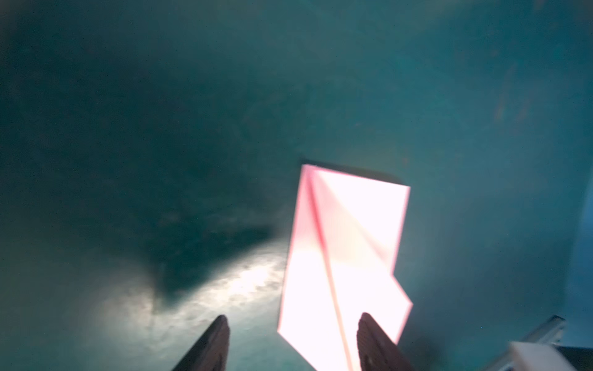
> So how far is pixel (311, 337) from the paper plane at (343, 257)?
6.1 cm
> Depth of pixel (301, 151) from the viewer?
12.6 cm
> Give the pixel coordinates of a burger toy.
No burger toy in view
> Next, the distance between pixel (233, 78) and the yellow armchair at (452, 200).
No yellow armchair in view
> Any idea how far pixel (196, 262) is from pixel (354, 319)?
13.1 cm
